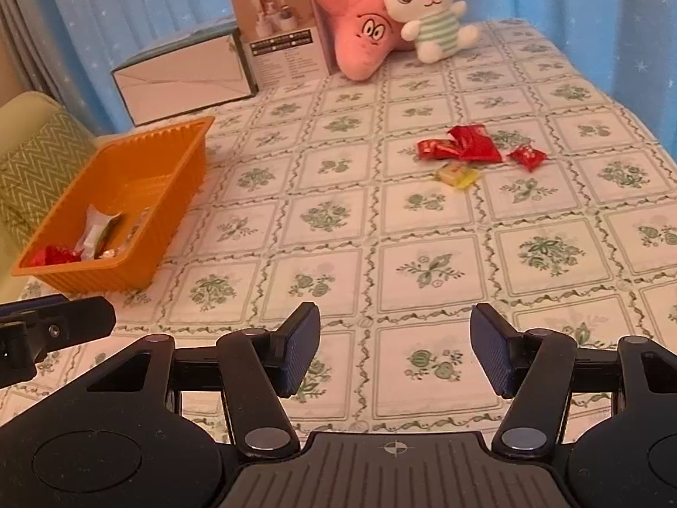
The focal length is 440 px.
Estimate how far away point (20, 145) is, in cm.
101.9
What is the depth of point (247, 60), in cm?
69.5
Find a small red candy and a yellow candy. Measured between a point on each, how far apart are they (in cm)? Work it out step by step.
Small red candy: at (525, 157), depth ≈ 42.7 cm
Yellow candy: at (457, 175), depth ≈ 43.0 cm
Difference across the image ≈ 7.2 cm
Depth difference = 43.0 − 42.7 = 0.3 cm
Total distance = √(difference across the image² + depth difference²) = √(7.2² + 0.3²) = 7.2 cm
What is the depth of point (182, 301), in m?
0.377
